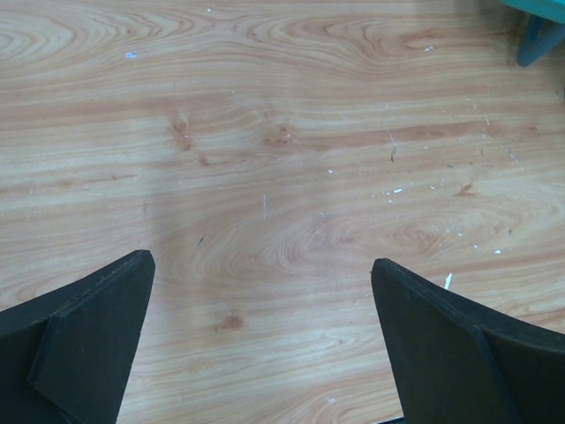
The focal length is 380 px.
Find the distance between the spot at (332,164) and the camera. [millimetres] Roughly is fine. Answer in JSON.
Answer:
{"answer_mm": 361}
depth of the spot at (147,176)
[millimetres] Roughly is fine. Answer in JSON.
Answer:
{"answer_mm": 319}
For this image, determine the depth of the spot at (61,56). [millimetres] Roughly is fine. Answer in JSON.
Answer:
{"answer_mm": 309}
Is the spot at (558,272) at a shallower depth than the spot at (314,182)? Answer in JSON.
Answer:
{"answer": false}
From where this photo was taken, how far away is the spot at (11,43) in millimetres? Roughly is fine. Answer in JSON.
Answer:
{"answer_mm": 300}
Please determine how far apart the spot at (290,72) and the spot at (332,164) are. [millimetres] Roughly is fine. Answer in JSON.
Answer:
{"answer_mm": 94}
camera to the spot at (290,72) distance pls
[millimetres] Roughly is fine. Answer in JSON.
Answer:
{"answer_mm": 357}
